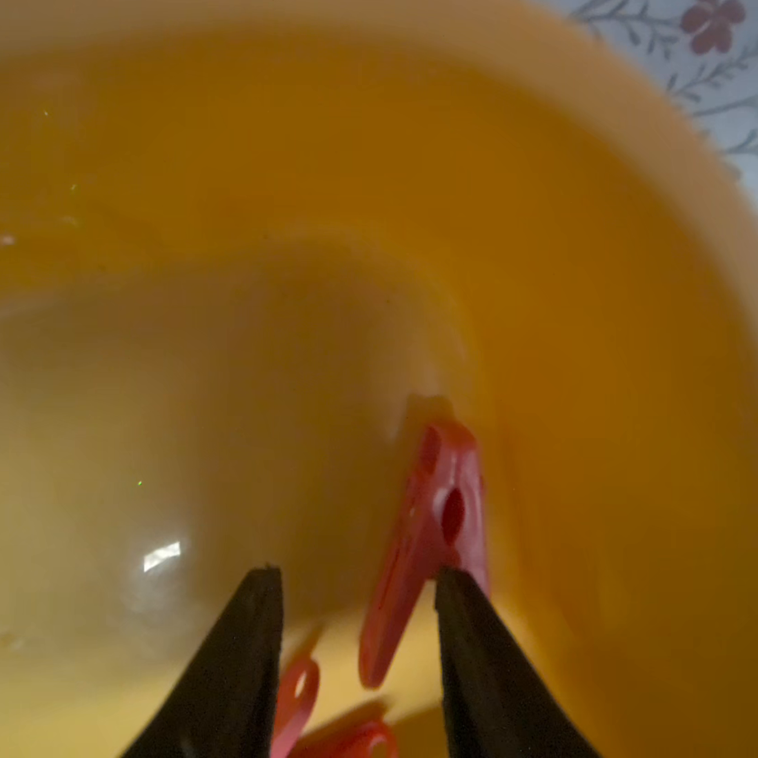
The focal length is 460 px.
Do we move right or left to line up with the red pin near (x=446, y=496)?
right
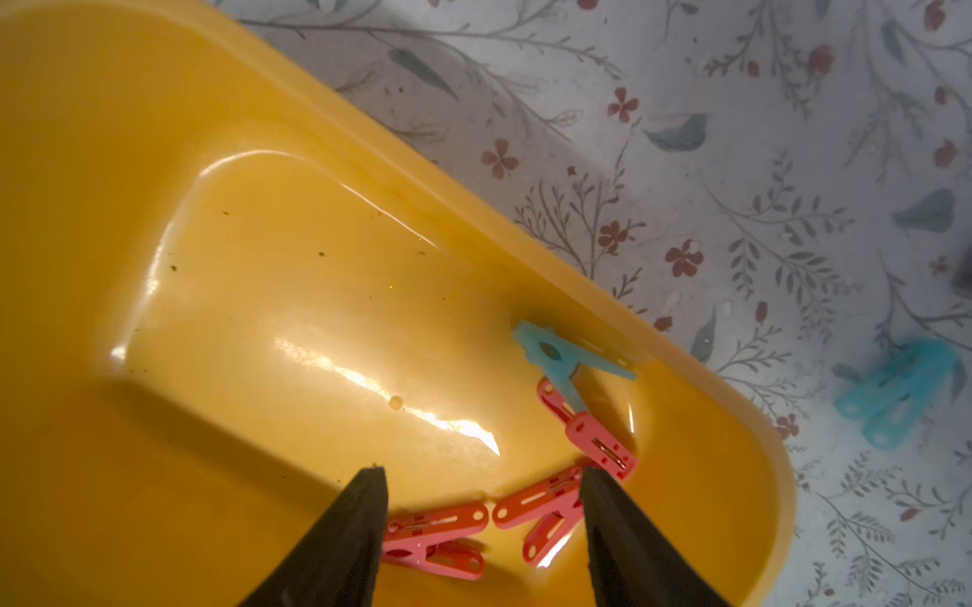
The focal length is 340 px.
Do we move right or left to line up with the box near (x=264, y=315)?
left
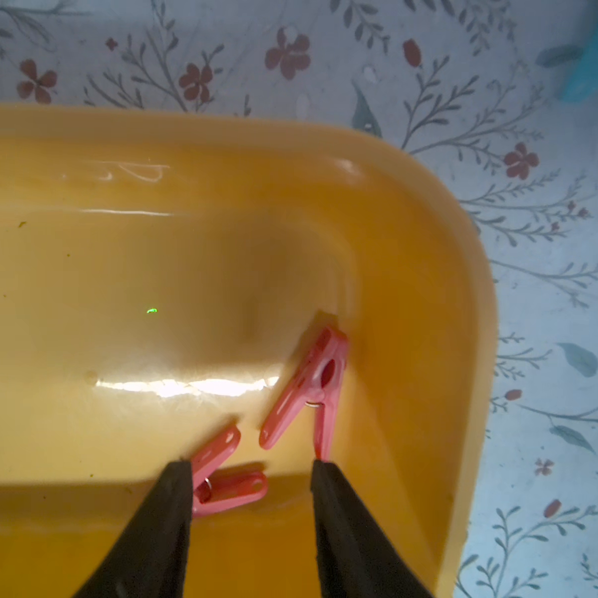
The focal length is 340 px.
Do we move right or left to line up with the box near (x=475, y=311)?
right
